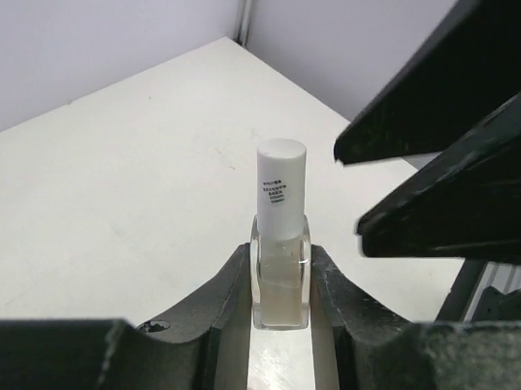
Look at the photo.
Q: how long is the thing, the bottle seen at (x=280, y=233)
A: 6.6 cm.
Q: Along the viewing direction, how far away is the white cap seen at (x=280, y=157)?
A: 11.7 cm.
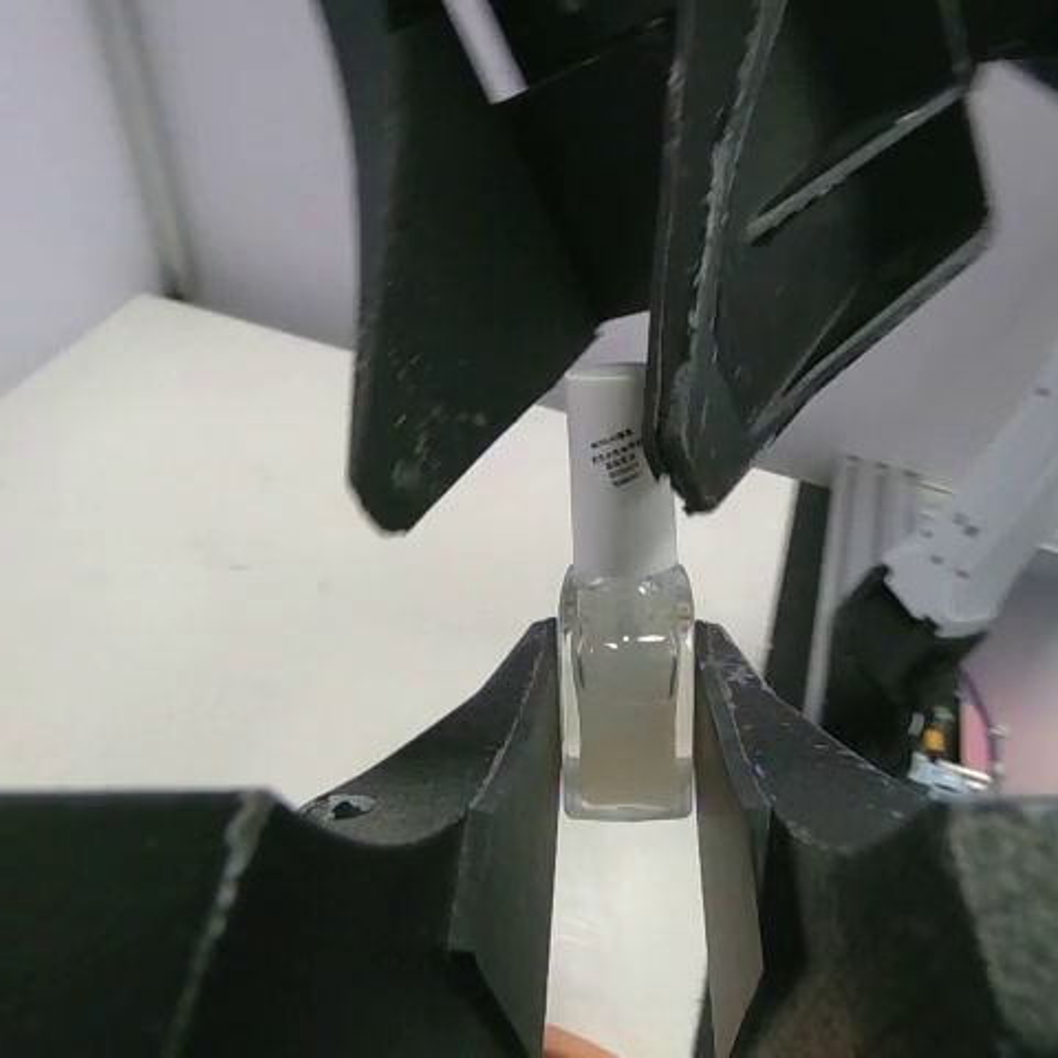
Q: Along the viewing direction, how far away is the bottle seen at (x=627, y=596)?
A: 13.0 cm.
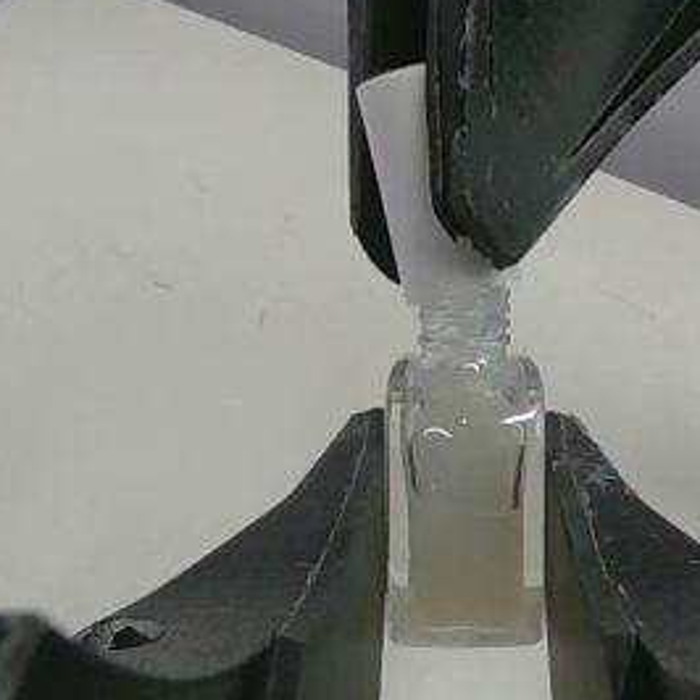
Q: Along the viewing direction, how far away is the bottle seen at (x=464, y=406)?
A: 12.5 cm.
